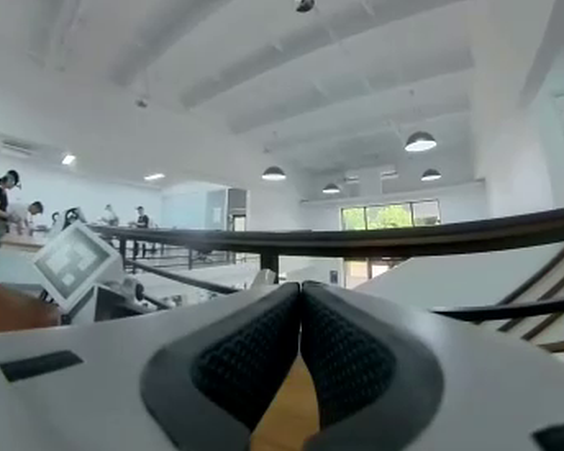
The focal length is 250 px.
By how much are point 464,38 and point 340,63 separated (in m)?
2.144

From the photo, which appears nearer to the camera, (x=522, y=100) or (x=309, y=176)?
(x=522, y=100)

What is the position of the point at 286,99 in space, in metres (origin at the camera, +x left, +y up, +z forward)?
(-0.053, 2.606, 4.681)

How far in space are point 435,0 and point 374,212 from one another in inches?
224.07

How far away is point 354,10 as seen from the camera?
93.84 inches

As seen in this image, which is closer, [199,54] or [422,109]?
[199,54]

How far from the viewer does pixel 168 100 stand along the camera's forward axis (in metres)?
4.748

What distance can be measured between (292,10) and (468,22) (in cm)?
264.3

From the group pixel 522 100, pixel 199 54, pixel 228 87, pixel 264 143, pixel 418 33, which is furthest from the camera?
pixel 264 143

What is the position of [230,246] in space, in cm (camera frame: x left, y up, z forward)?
(19.8, -8.5, 97.6)

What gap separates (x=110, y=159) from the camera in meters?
4.449

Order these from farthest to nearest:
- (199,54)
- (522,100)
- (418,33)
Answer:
1. (199,54)
2. (418,33)
3. (522,100)

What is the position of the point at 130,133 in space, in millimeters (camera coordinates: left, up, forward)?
(3174, 1710, 4468)

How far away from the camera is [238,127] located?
5707mm

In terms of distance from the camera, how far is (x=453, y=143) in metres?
5.772

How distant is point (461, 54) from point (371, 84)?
1.750m

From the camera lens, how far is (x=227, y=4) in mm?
2090

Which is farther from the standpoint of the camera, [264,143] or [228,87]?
[264,143]

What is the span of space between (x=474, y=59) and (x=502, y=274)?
3.851 meters

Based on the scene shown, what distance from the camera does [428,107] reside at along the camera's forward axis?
447.2cm

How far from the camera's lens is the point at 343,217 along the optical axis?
7.481 m

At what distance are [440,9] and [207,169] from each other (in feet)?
18.247

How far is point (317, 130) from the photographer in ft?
19.013
